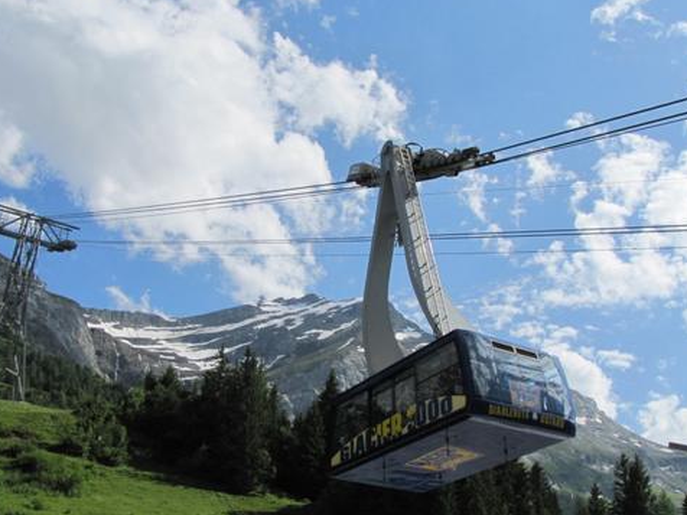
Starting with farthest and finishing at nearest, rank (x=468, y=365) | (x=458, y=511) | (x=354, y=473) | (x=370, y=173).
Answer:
(x=458, y=511) > (x=370, y=173) > (x=354, y=473) > (x=468, y=365)

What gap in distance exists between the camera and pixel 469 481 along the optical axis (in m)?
76.4

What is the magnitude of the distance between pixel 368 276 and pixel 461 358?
32.7ft

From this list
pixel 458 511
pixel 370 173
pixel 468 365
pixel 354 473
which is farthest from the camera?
pixel 458 511

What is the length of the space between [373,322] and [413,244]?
3809mm

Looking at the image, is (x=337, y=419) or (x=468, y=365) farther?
(x=337, y=419)

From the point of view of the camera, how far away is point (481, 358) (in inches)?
1135

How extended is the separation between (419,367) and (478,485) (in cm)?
4954

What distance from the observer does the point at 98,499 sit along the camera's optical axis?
70468 millimetres

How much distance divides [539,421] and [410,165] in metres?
13.9

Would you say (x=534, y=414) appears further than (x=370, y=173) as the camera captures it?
No

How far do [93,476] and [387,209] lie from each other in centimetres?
5064

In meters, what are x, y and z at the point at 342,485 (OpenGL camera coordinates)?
(-0.06, -20.86, -78.30)

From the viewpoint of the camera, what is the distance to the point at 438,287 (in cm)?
3526

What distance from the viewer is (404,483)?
34.1 meters

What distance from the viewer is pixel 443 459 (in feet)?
102

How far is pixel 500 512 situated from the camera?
3079 inches

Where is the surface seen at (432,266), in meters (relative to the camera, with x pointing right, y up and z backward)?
(3.67, -0.36, -35.66)

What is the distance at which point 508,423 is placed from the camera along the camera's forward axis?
2848 cm

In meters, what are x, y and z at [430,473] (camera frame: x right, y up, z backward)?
(3.31, -8.20, -32.47)

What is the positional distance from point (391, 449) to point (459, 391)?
13.5ft

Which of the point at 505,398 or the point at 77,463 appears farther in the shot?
the point at 77,463

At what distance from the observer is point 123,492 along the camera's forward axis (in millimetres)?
75267
